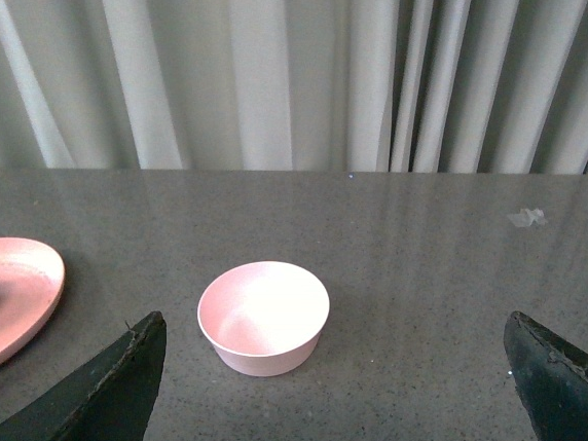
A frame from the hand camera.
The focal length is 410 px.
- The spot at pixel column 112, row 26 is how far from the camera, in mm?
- Maybe 581 millimeters.
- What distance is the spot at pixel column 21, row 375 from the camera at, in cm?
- About 35.8 centimeters from the camera.
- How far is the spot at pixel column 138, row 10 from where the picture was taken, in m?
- Close to 0.569 meters.
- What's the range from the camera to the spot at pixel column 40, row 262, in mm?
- Close to 471 millimeters.
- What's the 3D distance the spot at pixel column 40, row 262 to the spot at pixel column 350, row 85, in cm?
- About 49.1 centimeters apart.
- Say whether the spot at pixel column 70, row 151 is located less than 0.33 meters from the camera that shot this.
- No
